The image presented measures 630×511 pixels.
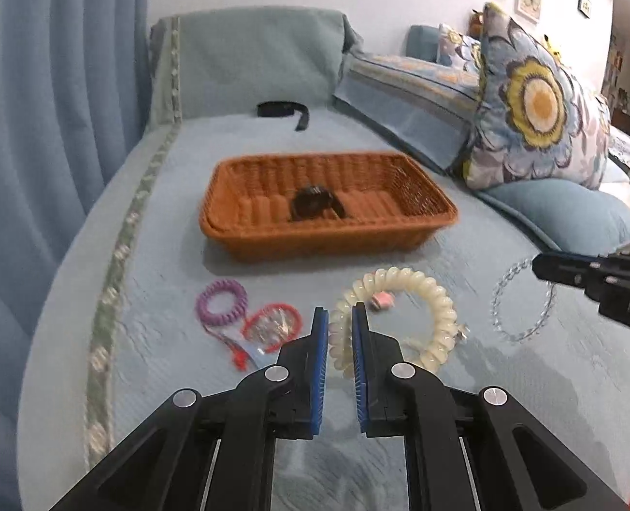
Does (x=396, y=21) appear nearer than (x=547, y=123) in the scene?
No

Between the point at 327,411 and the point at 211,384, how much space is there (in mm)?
97

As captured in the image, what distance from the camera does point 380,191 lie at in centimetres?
45.1

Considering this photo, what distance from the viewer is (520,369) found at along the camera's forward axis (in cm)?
22.1

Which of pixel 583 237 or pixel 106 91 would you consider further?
pixel 106 91

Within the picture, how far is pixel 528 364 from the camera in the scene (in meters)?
0.223

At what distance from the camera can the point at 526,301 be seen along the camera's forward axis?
29.2 centimetres

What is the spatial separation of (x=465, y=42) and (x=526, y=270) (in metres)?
1.249

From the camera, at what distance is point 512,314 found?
0.275 metres

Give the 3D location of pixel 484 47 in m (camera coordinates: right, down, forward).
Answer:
(0.311, -0.393, 0.388)

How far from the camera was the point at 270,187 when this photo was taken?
1.416ft

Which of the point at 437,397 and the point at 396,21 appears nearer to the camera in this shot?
the point at 437,397

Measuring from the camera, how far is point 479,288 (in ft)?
1.008

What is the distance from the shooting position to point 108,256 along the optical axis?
0.342m

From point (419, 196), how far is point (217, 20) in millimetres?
1061

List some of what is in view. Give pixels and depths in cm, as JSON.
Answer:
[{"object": "blue bedspread", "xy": [554, 385], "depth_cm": 19.9}]

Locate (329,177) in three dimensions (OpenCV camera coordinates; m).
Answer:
(0.021, -0.117, 0.436)

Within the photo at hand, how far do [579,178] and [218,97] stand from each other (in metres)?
1.187
